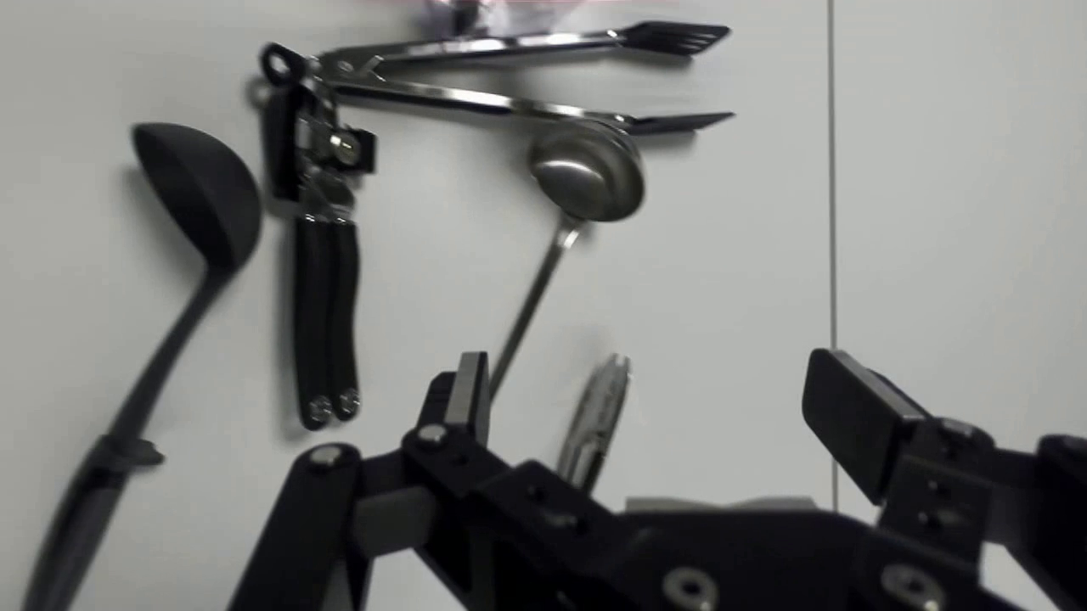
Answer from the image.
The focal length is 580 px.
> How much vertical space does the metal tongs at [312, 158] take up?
4.0 centimetres
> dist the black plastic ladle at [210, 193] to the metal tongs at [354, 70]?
13.8 centimetres
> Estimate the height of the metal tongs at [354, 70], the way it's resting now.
3.6 centimetres
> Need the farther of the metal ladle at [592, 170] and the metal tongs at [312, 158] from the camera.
The metal ladle
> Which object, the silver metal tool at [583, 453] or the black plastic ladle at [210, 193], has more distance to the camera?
The silver metal tool
